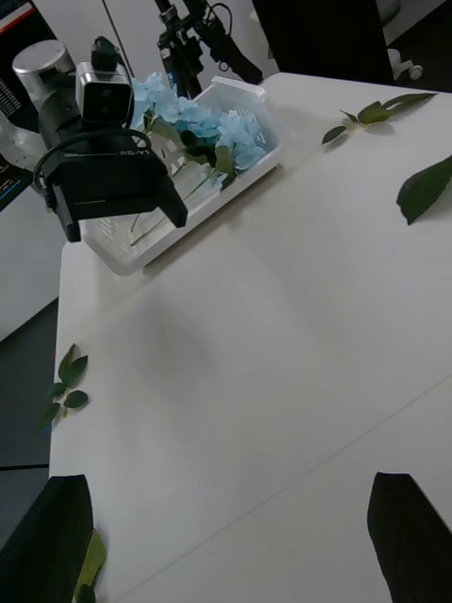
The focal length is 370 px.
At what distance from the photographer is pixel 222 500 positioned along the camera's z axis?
320 mm

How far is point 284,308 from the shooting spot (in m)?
0.42

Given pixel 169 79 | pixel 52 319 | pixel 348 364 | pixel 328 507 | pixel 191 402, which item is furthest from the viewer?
pixel 52 319

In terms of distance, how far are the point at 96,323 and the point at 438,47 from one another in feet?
7.58

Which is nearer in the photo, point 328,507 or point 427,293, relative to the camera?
point 328,507

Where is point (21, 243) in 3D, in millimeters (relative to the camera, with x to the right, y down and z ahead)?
(-1258, -373, 2314)

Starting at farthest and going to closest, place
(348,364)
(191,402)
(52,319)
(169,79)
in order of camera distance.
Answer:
(52,319)
(169,79)
(191,402)
(348,364)

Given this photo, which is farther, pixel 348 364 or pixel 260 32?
pixel 260 32

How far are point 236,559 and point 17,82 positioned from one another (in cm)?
197.8

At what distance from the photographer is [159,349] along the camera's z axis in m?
0.49

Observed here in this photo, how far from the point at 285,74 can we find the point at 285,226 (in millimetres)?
573

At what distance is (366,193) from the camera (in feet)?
1.51

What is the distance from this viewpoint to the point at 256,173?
1.915ft

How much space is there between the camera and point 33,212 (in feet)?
7.32

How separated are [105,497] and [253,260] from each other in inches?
13.08

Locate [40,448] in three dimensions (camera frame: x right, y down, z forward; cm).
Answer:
(-87.3, 70.5, 176.9)

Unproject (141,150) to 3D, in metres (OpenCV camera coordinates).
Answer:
(-0.079, -0.152, 0.367)

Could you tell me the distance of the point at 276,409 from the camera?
347mm

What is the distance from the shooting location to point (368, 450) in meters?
0.28

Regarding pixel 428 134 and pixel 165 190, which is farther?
pixel 428 134

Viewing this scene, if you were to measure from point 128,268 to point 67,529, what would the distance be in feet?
1.80

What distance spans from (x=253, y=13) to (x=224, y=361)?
6.947 feet

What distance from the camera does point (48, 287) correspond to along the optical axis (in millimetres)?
2534
